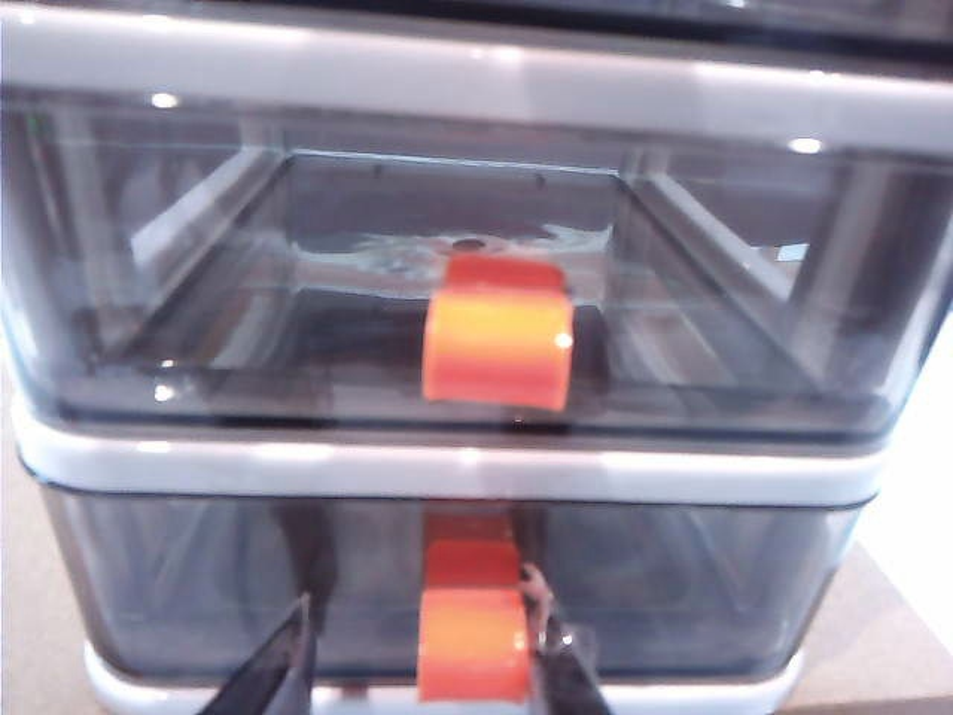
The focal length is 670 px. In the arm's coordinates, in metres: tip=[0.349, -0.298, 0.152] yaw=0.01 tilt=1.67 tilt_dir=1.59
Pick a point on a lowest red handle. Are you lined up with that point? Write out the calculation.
Lowest red handle: at (474, 639)
Going straight down, the gripper lands at: (423, 630)
Error right in the picture ≈ 0.007 m
Error up in the picture ≈ -0.001 m
Picture right, in the arm's axes = (cos(yaw), sin(yaw)) = (cos(0.01), sin(0.01)) = (1.000, 0.010)
Picture up, in the arm's axes = (-sin(yaw), cos(yaw)) = (-0.010, 1.000)
Move = error right × picture right + error up × picture up = 0.007 × (1.000, 0.010) + (-0.001) × (-0.010, 1.000) = (0.007, -0.001) m
New position = tip + move = (0.349, -0.298) + (0.007, -0.001) = (0.356, -0.299) m
Length of the move = √(0.007² + (-0.001)²) = 0.007 m
Lined up (within 0.02 m)? 0.007 < 0.02, so yes
